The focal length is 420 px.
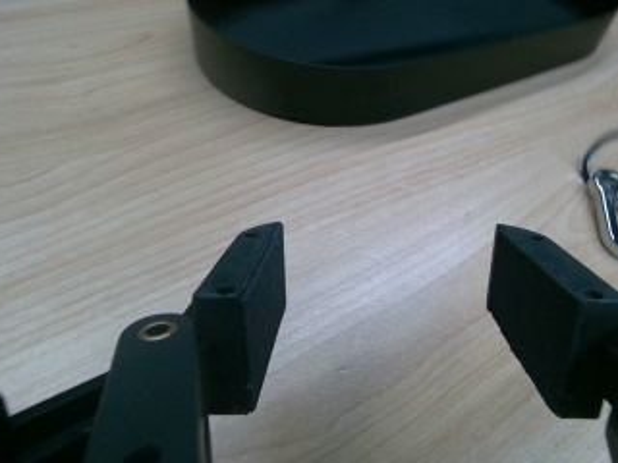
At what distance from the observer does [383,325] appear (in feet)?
0.45

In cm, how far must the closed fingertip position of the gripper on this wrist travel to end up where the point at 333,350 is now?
3.8

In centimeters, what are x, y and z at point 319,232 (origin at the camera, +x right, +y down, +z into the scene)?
(0.4, 0.0, 16.2)

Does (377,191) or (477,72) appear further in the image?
(477,72)

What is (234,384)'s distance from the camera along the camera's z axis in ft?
0.24

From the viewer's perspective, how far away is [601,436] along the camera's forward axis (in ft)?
0.38

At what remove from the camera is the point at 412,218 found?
167mm

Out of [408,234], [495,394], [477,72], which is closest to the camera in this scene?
[495,394]

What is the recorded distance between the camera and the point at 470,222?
0.548 feet

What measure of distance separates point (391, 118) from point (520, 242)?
5.22 inches

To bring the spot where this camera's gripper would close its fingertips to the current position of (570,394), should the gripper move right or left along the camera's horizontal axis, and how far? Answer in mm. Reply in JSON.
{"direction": "right", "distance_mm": 25}

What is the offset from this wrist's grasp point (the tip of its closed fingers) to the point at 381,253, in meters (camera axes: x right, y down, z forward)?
(0.007, 0.001, 0.044)

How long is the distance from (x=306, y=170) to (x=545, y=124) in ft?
0.44

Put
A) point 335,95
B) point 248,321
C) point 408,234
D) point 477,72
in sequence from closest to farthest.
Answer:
point 248,321 → point 408,234 → point 335,95 → point 477,72

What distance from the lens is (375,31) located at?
26.4cm

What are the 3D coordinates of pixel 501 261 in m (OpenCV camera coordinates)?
(0.044, 0.007, 0.092)

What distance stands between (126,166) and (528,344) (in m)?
0.16

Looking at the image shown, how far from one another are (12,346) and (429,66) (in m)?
0.19

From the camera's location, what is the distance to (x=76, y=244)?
0.16m

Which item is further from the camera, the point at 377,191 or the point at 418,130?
the point at 418,130

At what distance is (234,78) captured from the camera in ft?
0.66

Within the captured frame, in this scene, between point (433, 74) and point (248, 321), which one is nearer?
point (248, 321)

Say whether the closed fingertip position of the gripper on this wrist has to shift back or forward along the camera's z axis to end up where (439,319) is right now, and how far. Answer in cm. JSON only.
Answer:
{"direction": "forward", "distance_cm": 2.8}

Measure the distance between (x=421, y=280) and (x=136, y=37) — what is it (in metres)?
0.21

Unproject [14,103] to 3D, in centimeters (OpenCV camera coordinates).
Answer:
(-13.5, -5.9, 20.5)

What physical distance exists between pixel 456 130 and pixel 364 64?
0.07m

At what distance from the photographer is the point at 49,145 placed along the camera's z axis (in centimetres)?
18.8
